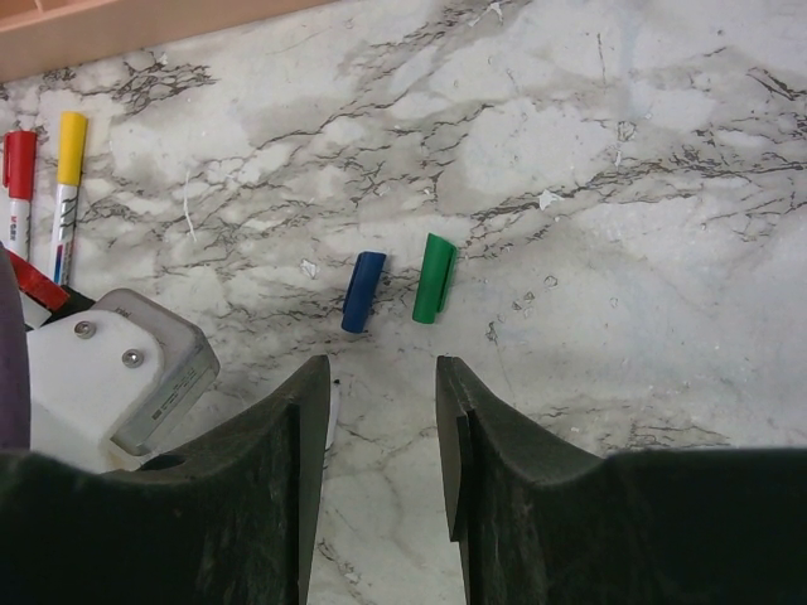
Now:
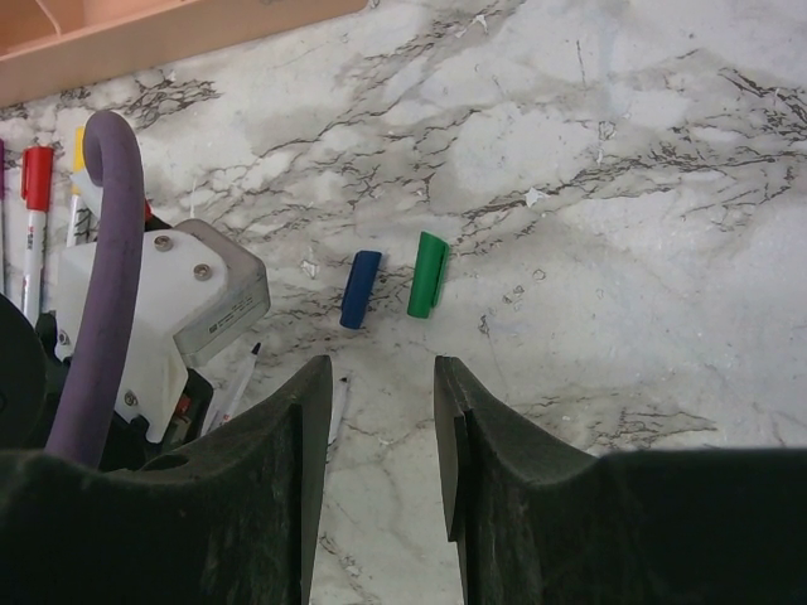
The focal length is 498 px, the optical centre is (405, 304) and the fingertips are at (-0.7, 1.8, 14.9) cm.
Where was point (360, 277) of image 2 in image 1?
[362, 279]
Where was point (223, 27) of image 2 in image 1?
[219, 8]
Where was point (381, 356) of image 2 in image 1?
[384, 361]
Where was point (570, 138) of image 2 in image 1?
[587, 138]
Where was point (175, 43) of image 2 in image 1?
[167, 23]
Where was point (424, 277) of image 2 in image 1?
[430, 281]
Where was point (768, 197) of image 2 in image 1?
[794, 206]
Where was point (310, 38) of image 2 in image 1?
[312, 22]
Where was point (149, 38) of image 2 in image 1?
[139, 18]
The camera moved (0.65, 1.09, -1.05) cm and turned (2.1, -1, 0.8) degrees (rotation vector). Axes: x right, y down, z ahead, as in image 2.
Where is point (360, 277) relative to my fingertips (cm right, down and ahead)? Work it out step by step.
Match in image 1: (362, 279)
Lens distortion: small
With the camera's turn undone = (362, 279) rotated by (-2.1, 1, -0.8) degrees = (371, 298)
Shift in y = 298 - 277 = 21 px
Pixels from centre = 298 - 304 = -6 px
Depth = (focal length × move down - pixels from centre × move ahead) / shift = (498 × 1.09 - (-6) × (-1.05)) / 21 = (542.82 - 6.3) / 21 = 536.52 / 21 = 25.5 cm
Right of the camera = (x - centre x) × depth / focal length = (360 - 405) × 25.5 / 498 = -2.3 cm
Down from the camera = (y - centre y) × depth / focal length = (277 - 304) × 25.5 / 498 = -1.4 cm
From the fingertips = (right, down, depth) - fingertips = (-2.3, -1.4, 25.5) - (-0.7, 1.8, 14.9) = (-1.6, -3.2, 10.6) cm
Between the fingers? no
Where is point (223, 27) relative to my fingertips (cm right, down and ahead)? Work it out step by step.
Match in image 1: (219, 8)
Lens distortion: small
With the camera's turn undone = (219, 8) rotated by (-2.1, 1, -0.8) degrees = (229, 36)
Shift in y = 36 - 27 = 9 px, too small to triangulate
Depth ≈ 26.1 cm
Right of the camera ≈ -9.7 cm
Down from the camera ≈ -14.8 cm
From the fingertips = (right, down, depth) - fingertips = (-9.7, -14.8, 26.1) - (-0.7, 1.8, 14.9) = (-9.0, -16.6, 11.2) cm
Between the fingers? no
